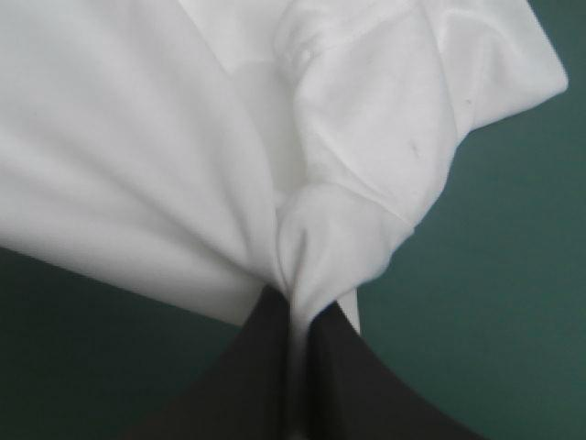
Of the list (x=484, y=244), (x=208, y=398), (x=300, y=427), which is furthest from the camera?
(x=484, y=244)

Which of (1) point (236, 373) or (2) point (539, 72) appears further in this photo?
(2) point (539, 72)

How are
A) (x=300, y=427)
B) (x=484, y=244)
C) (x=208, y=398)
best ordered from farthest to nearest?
(x=484, y=244)
(x=300, y=427)
(x=208, y=398)

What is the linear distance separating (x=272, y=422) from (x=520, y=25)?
0.740ft

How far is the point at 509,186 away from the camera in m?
0.221

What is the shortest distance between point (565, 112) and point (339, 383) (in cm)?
20.7

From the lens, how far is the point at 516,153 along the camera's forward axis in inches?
8.71

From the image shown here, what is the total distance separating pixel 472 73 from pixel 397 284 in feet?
0.345

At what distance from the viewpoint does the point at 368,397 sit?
0.071 metres

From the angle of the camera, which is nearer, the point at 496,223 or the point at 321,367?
the point at 321,367

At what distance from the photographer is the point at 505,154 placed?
22.1 centimetres

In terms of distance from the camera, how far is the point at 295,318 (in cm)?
10.5

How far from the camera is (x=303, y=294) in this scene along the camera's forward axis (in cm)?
10.9

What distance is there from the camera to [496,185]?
22.0 cm

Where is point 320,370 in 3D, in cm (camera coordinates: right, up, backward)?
(0.5, -3.2, -8.4)

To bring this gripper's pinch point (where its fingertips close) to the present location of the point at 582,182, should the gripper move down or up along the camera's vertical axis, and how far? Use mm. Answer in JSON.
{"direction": "up", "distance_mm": 40}

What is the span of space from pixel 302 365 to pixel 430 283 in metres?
0.129

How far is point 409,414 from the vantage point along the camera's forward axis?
0.066 metres

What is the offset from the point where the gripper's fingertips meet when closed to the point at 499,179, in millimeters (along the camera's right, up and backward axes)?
(99, 42, -98)

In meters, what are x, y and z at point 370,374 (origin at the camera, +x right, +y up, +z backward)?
(0.013, -0.030, -0.078)

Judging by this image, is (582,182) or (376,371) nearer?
(376,371)

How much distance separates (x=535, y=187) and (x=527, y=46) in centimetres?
6.8

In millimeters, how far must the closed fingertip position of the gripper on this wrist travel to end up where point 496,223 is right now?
139

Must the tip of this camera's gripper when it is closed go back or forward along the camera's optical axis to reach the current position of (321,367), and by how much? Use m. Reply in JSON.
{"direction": "back", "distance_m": 0.039}

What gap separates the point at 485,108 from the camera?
21.6cm

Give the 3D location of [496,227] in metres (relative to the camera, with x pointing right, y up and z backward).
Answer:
(0.098, -0.014, -0.219)

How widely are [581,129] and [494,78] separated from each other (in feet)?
0.168
